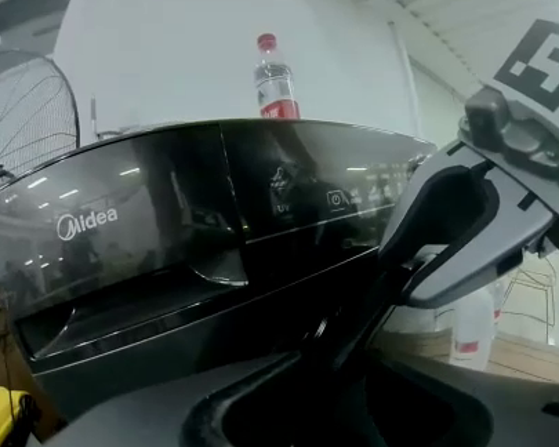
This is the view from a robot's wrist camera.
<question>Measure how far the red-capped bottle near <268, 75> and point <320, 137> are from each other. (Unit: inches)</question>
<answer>8.2 inches</answer>
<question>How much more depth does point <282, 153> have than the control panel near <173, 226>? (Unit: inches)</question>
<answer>Roughly 1.2 inches farther from the camera.</answer>
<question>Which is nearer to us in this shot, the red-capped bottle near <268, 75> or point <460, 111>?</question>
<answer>The red-capped bottle near <268, 75> is in front.</answer>
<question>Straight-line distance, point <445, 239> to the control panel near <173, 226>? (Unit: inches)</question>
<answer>approx 8.2 inches</answer>
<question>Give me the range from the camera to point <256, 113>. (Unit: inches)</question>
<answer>The depth is 37.6 inches.</answer>
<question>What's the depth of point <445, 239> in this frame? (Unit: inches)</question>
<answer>That's 5.3 inches.</answer>
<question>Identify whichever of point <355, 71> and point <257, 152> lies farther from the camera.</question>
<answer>It's point <355, 71>.</answer>
